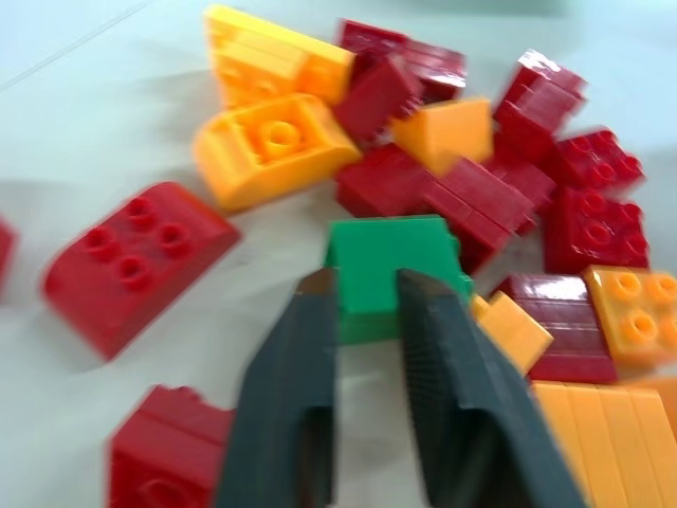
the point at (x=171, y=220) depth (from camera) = 13.2 centimeters
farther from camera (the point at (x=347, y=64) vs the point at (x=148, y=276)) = The point at (x=347, y=64)
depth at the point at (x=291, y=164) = 14.7 centimeters
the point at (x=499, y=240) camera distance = 13.8 centimeters
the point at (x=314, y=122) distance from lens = 15.4 centimeters
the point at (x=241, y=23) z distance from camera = 16.3 centimeters
